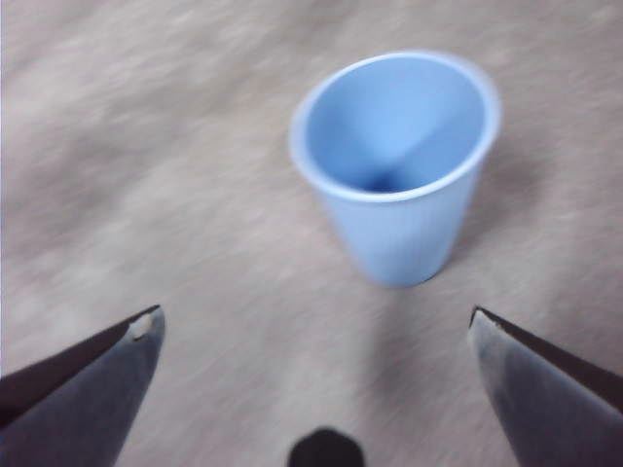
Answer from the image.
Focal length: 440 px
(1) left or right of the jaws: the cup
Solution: right
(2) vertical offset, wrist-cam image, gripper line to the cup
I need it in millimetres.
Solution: up 36 mm
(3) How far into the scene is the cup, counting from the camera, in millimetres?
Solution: 233 mm
